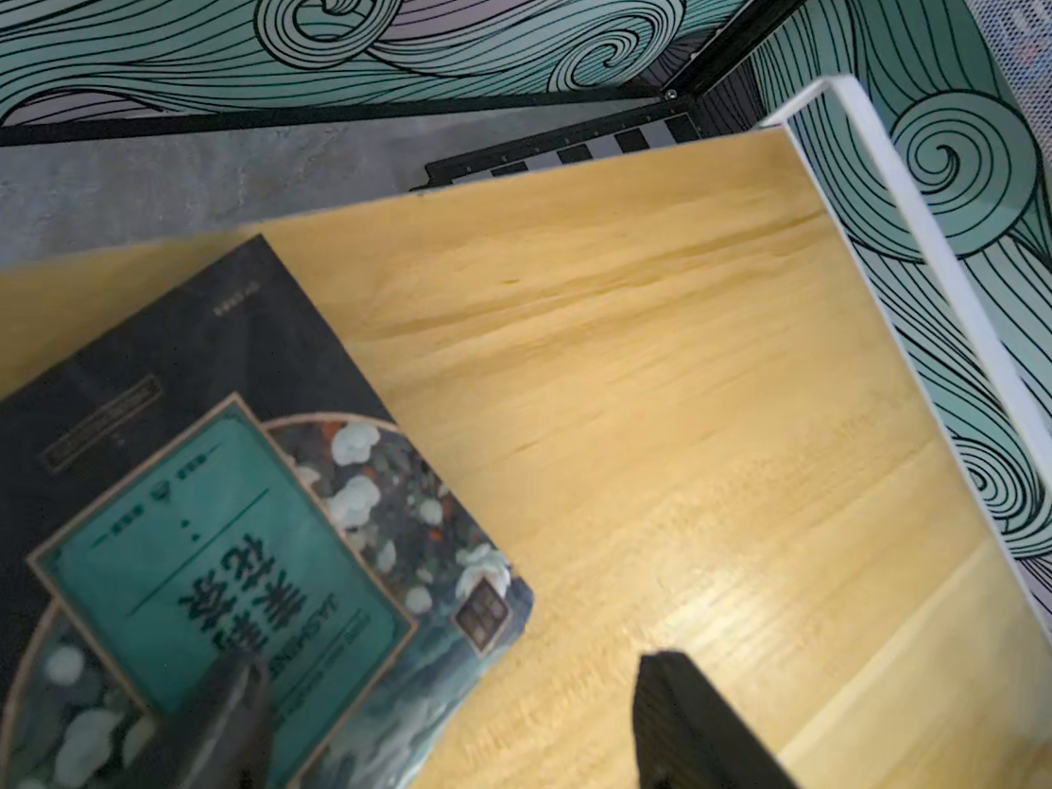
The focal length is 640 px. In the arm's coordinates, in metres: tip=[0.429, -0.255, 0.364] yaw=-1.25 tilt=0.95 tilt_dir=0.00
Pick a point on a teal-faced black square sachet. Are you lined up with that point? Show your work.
Teal-faced black square sachet: pixel (185, 563)
Going straight down, the gripper lands at: (415, 676)
Offset right in the image ≈ -0.039 m
Offset up in the image ≈ 0.016 m
Image right, in the arm's axes = (cos(yaw), sin(yaw)) = (cos(-1.25), sin(-1.25)) = (0.315, -0.949)
Image up, in the arm's axes = (-sin(yaw), cos(yaw)) = (0.949, 0.315)
Move = offset right × image right + offset up × image up = -0.039 × (0.315, -0.949) + 0.016 × (0.949, 0.315) = (0.003, 0.042) m
Goal = tip + move = (0.429, -0.255) + (0.003, 0.042) = (0.432, -0.213) m
Length of the move = √(0.003² + 0.042²) = 0.042 m
Lined up (within 0.02 m)? 0.042 ≥ 0.02, so no
